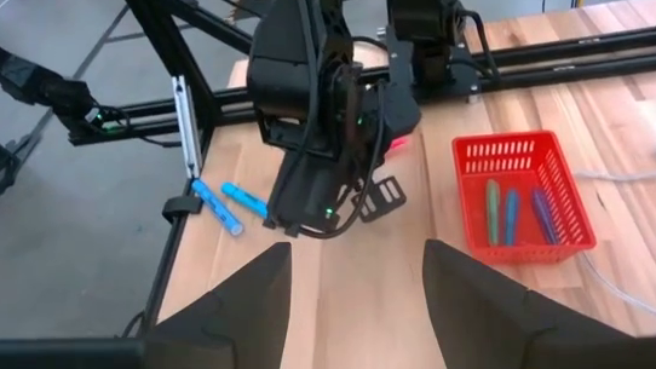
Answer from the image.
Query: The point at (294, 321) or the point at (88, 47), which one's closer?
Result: point at (294, 321)
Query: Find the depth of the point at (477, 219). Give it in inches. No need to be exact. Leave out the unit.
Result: 18
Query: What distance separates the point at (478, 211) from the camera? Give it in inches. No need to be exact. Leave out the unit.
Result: 18
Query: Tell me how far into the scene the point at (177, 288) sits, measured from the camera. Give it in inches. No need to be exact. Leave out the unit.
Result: 19
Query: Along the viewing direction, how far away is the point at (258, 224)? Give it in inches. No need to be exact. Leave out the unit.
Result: 21
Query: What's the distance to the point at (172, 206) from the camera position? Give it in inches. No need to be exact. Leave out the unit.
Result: 22
